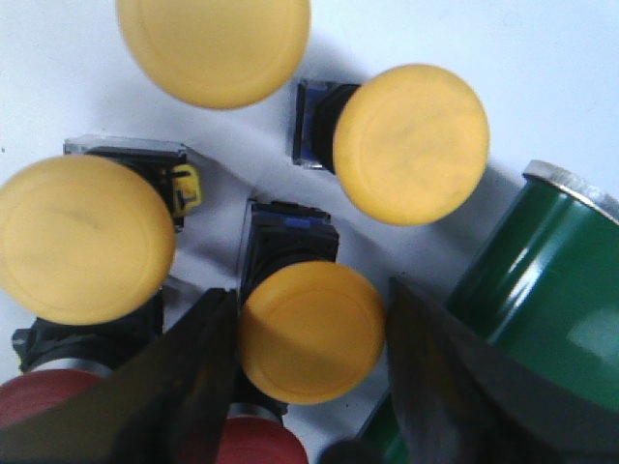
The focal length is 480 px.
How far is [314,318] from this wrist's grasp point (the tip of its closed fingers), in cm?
0.7

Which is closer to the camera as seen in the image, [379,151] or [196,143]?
[379,151]

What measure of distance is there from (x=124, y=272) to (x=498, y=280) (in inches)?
3.92

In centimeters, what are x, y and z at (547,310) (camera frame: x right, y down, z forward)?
(6.7, 2.8, 13.7)

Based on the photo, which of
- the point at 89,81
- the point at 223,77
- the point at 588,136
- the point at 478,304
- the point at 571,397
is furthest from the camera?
the point at 588,136

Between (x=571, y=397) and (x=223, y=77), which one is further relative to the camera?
(x=223, y=77)

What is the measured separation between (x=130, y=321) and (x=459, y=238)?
13.4 centimetres

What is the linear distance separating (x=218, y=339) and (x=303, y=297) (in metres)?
0.025

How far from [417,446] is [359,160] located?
0.062m

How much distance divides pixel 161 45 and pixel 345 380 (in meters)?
0.090

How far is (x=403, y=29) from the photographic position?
17.6 cm

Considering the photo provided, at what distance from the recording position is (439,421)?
0.278ft

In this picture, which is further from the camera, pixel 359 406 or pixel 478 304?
pixel 359 406

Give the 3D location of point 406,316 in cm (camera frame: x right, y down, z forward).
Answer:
(2.1, 2.3, 10.4)

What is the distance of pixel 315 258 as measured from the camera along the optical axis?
0.148 meters

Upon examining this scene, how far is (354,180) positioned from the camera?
11.1 centimetres

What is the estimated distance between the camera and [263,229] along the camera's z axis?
0.155 meters

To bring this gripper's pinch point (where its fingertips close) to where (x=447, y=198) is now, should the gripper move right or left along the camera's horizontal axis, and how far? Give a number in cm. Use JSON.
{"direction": "right", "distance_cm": 3.4}

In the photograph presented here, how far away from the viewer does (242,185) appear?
18.2cm

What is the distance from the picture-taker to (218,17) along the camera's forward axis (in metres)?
0.095

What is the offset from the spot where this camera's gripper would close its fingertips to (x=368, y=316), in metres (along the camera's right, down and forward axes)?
(0.015, -0.007, 0.003)

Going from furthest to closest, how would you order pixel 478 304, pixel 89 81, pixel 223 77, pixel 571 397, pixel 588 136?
pixel 588 136
pixel 89 81
pixel 478 304
pixel 223 77
pixel 571 397

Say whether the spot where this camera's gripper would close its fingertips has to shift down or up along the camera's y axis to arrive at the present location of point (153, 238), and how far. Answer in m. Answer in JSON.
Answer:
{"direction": "up", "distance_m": 0.027}

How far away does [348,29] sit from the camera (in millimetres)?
172

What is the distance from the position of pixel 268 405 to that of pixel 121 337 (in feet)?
0.159

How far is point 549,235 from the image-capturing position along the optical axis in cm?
13.3

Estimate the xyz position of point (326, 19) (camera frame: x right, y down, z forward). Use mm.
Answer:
(6, -68, 169)
